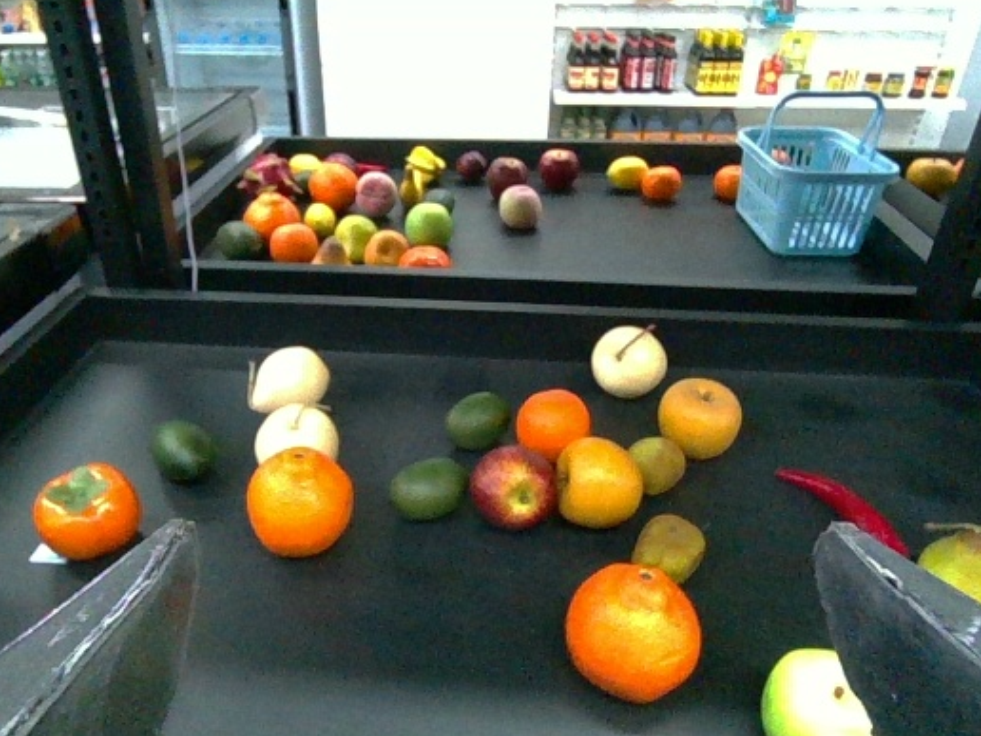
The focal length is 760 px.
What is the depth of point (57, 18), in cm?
88.1
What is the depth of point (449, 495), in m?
0.74
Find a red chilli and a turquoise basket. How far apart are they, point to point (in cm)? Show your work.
Red chilli: at (843, 499), depth ≈ 73.3 cm
Turquoise basket: at (808, 204), depth ≈ 125.6 cm
Difference across the image ≈ 46.6 cm
Depth difference = 125.6 - 73.3 = 52.3 cm
Distance = √(difference across the image² + depth difference²) = √(46.6² + 52.3²) = 70.0 cm
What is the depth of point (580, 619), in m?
0.58
